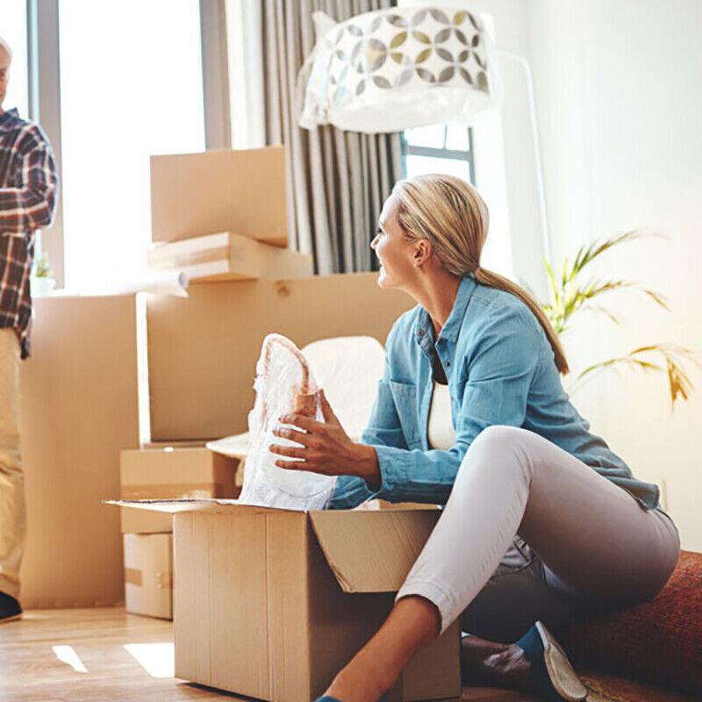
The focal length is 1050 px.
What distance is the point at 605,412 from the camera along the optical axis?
3.54 m

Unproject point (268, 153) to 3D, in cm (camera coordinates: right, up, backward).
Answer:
(-22, 53, -284)

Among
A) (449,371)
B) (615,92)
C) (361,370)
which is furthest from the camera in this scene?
(615,92)

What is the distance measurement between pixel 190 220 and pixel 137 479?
0.73m

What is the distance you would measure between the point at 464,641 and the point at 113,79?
2.66m

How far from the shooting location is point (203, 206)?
2828 mm

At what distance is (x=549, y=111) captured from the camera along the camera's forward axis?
3.87 m

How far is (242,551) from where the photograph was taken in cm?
141

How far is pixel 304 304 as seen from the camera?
113 inches

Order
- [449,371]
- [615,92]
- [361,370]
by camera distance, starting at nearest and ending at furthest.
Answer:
[449,371]
[361,370]
[615,92]

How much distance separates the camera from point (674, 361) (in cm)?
309

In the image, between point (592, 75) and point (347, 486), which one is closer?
point (347, 486)

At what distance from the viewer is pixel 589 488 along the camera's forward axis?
4.17 feet

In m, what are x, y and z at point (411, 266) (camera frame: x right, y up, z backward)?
(0.09, 0.12, -1.51)

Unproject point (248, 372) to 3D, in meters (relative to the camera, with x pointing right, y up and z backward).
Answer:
(-0.28, -0.06, -2.83)

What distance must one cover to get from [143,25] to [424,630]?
10.1 ft

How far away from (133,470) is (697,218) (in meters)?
1.70

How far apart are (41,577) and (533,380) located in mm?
1698

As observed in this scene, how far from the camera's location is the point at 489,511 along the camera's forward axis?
117cm

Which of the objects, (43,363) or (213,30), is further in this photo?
(213,30)

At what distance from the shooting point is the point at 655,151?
10.4ft

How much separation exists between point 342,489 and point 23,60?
2.61 m

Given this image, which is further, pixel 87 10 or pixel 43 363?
pixel 87 10
